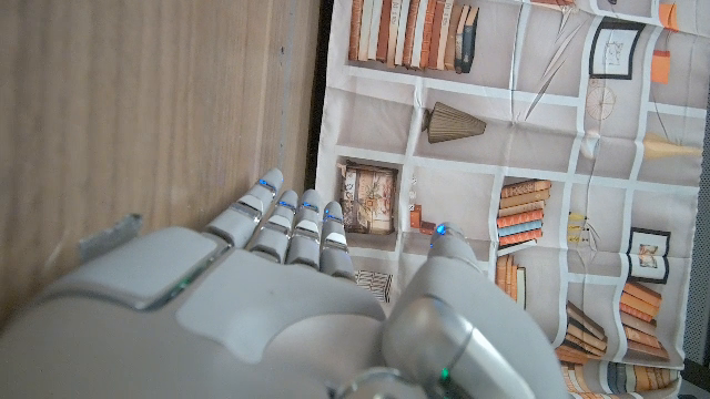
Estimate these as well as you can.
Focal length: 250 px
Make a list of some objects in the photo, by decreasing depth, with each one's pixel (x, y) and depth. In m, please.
- bookshelf print fabric: [564, 140], 0.525 m
- gray tape piece: [127, 229], 0.085 m

